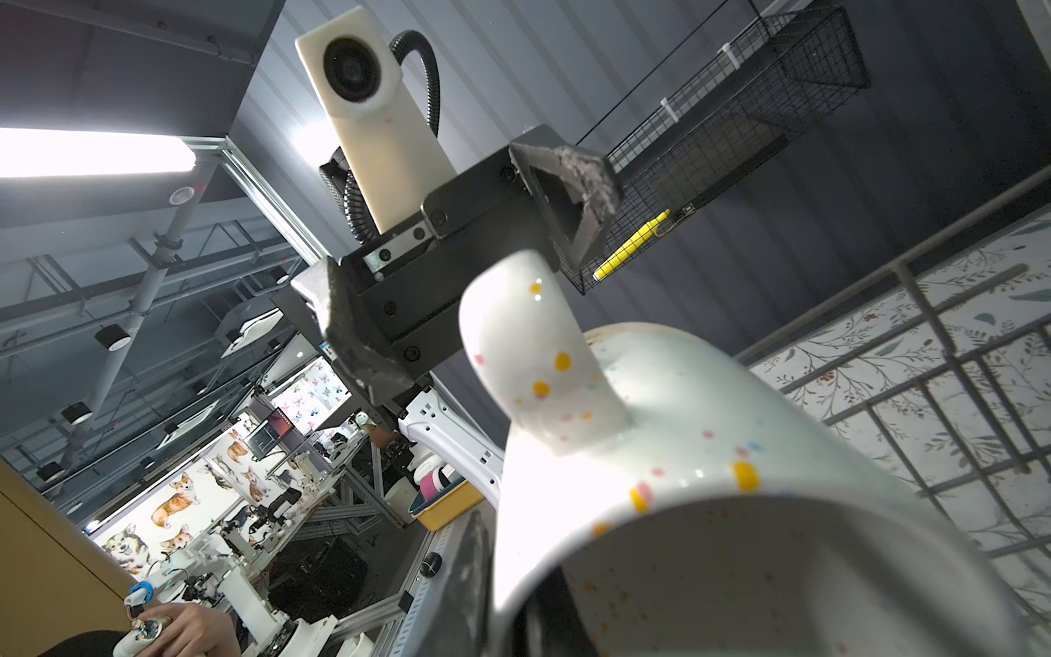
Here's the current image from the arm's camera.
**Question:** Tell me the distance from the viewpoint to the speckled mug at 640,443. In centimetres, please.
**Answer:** around 6.1 cm

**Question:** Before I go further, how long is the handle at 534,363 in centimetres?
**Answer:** around 3.4 cm

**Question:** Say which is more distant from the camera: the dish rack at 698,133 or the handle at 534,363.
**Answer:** the dish rack

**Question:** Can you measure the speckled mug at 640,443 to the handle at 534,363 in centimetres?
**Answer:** around 2.2 cm

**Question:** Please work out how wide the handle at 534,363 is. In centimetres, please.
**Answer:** around 1.8 cm

